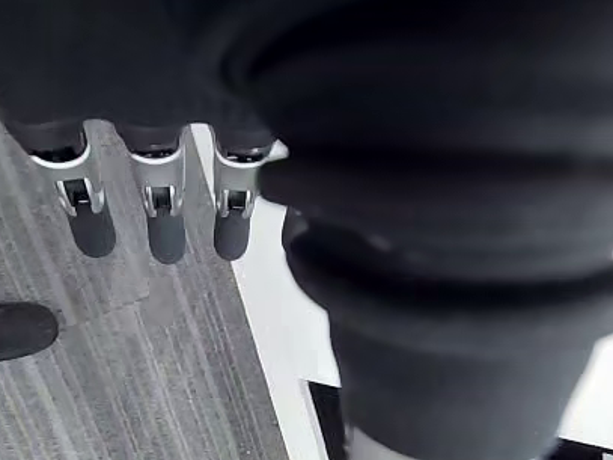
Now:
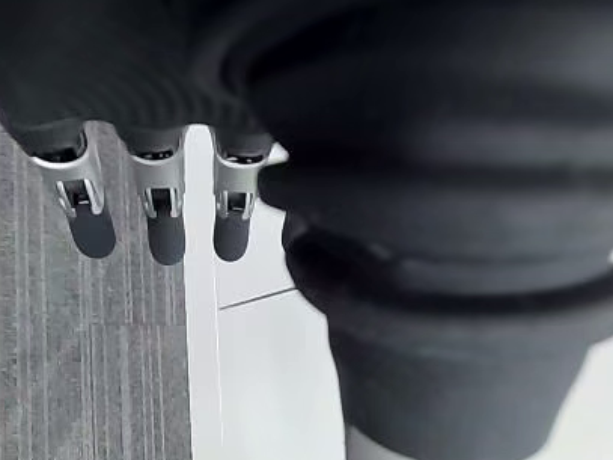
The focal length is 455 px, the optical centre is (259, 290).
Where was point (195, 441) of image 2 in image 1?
hidden
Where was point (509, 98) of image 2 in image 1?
on the gripper
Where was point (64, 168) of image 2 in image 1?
on the gripper
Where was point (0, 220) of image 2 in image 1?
out of view
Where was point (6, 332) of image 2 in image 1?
[26, 173]
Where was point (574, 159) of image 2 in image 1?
on the gripper
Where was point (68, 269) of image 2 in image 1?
hidden
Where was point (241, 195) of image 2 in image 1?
on the gripper
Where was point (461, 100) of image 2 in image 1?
on the gripper
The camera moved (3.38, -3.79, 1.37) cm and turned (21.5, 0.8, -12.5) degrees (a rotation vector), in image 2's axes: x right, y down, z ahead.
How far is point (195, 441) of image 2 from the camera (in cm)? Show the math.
In image 1: hidden, so can't triangulate
Depth ≈ 66.6 cm
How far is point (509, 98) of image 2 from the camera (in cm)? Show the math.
In image 1: it moves with the camera, so can't triangulate
Depth ≈ 4.5 cm
